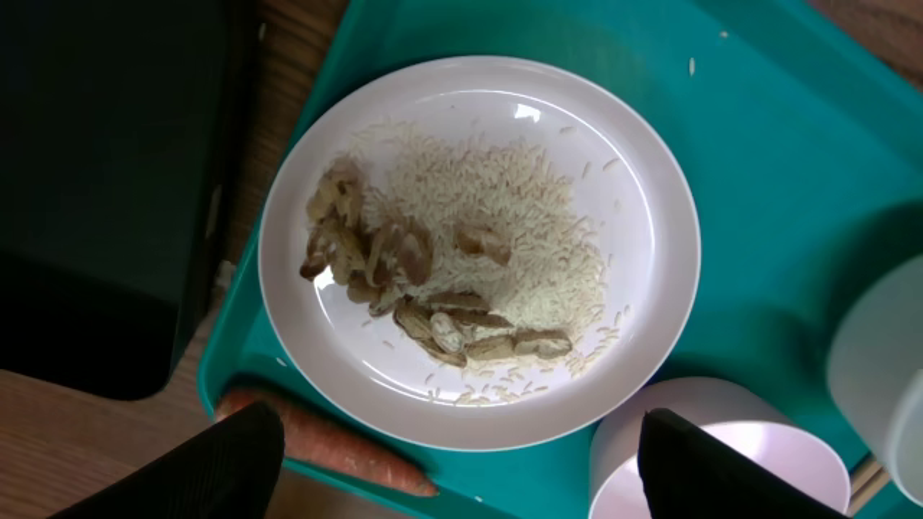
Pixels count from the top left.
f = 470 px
(1) The plate @ (485, 101): nearer than 30 centimeters to the end effector's fingertips?
Solution: Yes.
